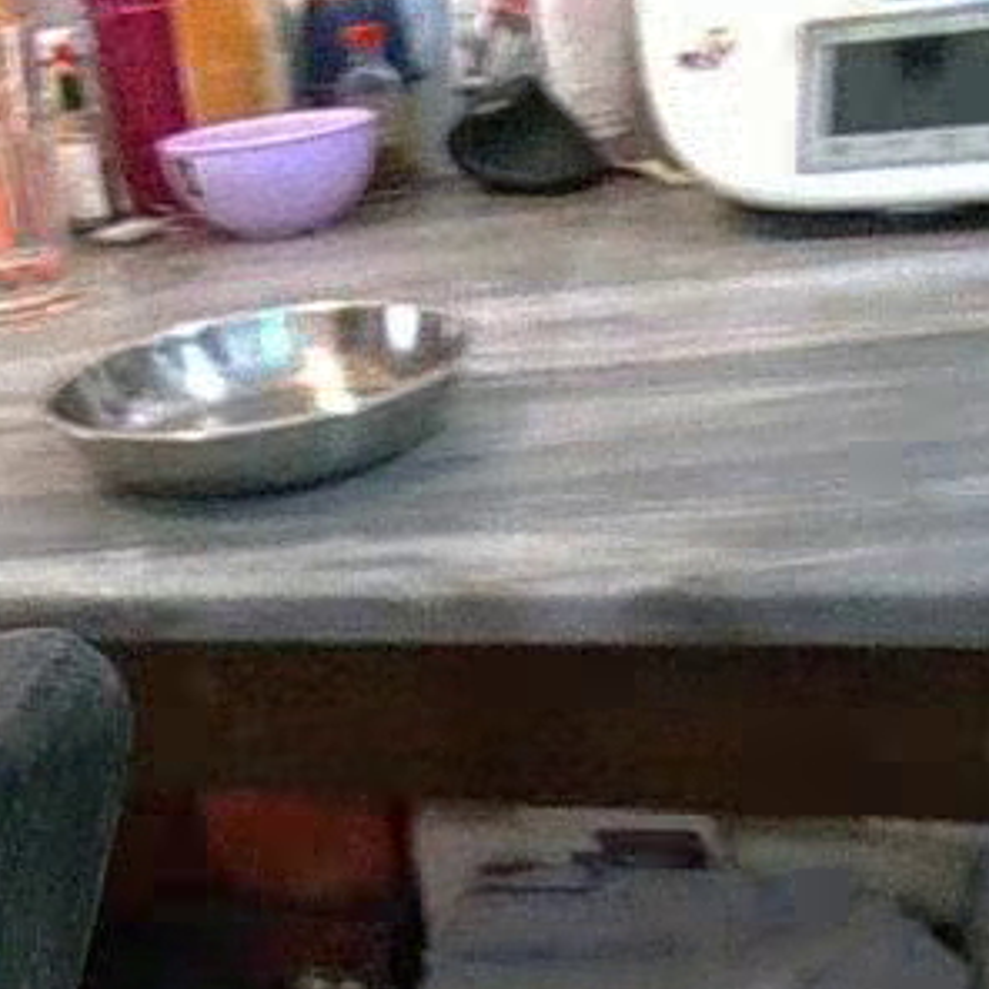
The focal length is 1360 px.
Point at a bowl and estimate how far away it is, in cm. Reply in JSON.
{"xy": [252, 392], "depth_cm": 51.4}
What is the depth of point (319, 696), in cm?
42.5
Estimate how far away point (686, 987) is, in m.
0.834
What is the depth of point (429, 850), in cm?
98.9
